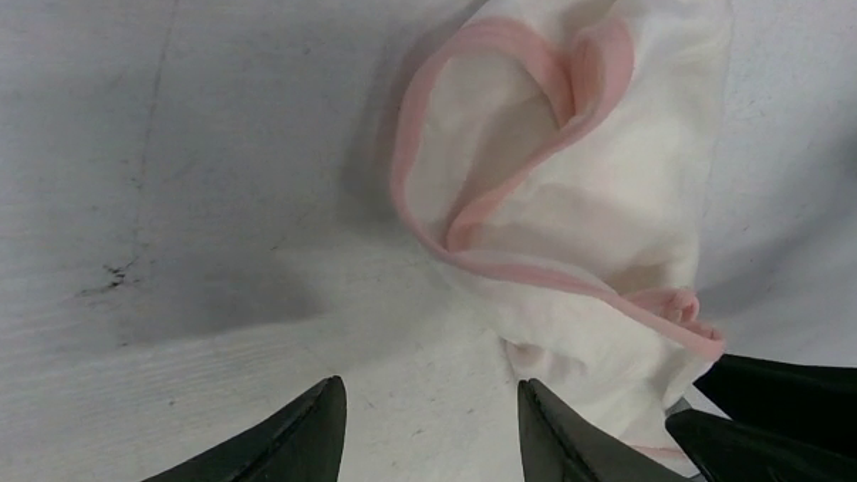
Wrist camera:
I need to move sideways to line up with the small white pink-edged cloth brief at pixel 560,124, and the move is 33 mm right.
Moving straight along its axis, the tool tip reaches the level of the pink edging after 42 mm.
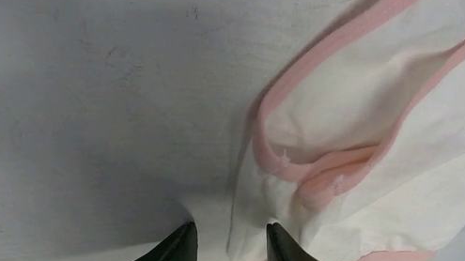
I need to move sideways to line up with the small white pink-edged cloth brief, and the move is 48 mm right.
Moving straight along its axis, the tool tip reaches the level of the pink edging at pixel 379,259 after 30 mm.
